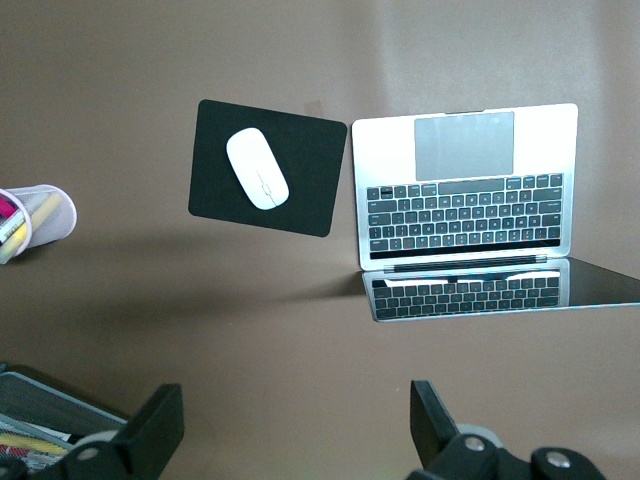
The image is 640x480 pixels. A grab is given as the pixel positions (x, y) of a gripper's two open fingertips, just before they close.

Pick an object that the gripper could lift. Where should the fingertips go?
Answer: [[234, 180], [283, 156]]

